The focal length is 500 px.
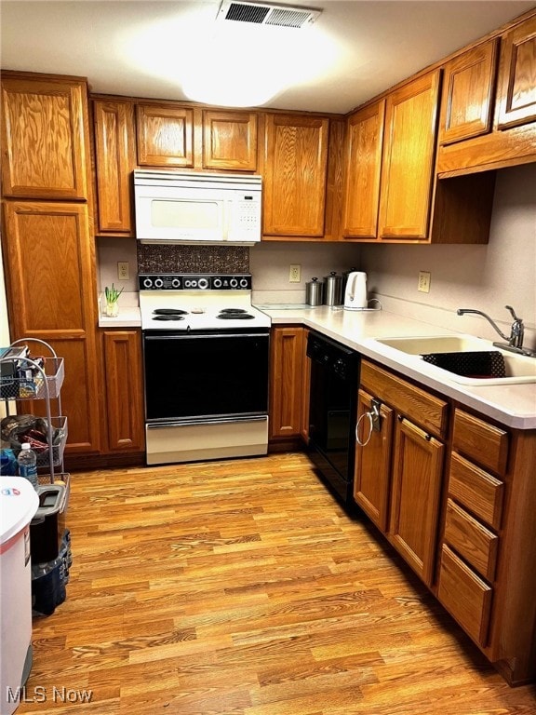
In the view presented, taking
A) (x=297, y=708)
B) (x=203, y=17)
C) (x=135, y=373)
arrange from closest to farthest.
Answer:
1. (x=297, y=708)
2. (x=203, y=17)
3. (x=135, y=373)

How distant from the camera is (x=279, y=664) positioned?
1617 mm

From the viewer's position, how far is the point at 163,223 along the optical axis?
2.96 metres

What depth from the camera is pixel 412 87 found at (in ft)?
7.87

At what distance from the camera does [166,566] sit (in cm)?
211

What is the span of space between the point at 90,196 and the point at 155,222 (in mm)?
391

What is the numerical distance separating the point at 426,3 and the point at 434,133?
2.05 feet

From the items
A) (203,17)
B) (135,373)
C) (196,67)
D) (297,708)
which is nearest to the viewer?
(297,708)

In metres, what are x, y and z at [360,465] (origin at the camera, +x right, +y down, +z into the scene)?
(0.44, 0.51, 2.37)

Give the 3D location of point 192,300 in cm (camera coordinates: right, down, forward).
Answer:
(-51, -39, 337)

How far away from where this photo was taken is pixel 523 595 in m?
1.48

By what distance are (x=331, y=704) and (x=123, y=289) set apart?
259 cm

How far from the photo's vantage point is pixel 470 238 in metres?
2.34

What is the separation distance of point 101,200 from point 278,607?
7.66 feet

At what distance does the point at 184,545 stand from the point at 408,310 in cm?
184

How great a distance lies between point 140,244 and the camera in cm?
324

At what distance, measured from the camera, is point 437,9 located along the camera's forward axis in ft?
5.67

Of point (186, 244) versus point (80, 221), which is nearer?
point (80, 221)

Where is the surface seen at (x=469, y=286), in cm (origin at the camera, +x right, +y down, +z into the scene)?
(100, -35, 247)

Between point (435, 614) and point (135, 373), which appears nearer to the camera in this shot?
point (435, 614)

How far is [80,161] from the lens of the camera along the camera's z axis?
260cm

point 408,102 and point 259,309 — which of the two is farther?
point 259,309

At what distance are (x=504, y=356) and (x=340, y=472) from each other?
3.23 ft
